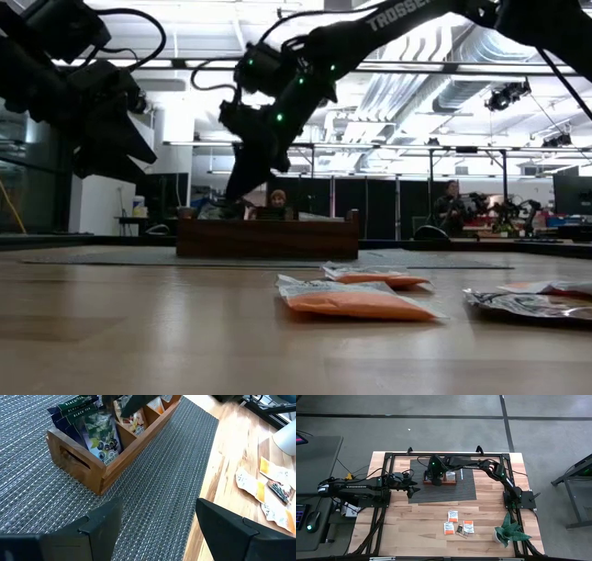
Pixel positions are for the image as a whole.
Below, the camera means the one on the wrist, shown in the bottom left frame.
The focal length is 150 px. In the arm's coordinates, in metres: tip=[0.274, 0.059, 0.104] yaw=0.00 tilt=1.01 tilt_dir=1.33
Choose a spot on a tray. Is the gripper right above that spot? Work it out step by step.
Tray: at (115, 464)
Where the gripper would land: (129, 538)
Error right in the picture ≈ -0.035 m
Error up in the picture ≈ 0.069 m
Picture right, in the arm's axes = (cos(yaw), sin(yaw)) = (cos(0.00), sin(0.00)) = (1.000, 0.000)
Picture up, in the arm's axes = (-sin(yaw), cos(yaw)) = (0.000, 1.000)
Move = error right · picture right + error up · picture up = -0.035 · (1.000, 0.000) + 0.069 · (0.000, 1.000) = (-0.035, 0.069) m
Target = tip + move = (0.274, 0.059) + (-0.035, 0.069) = (0.239, 0.128) m
Distance to move = √((-0.035)² + 0.069²) = 0.077 m
Lined up (within 0.02 m)? 0.077 ≥ 0.02, so no
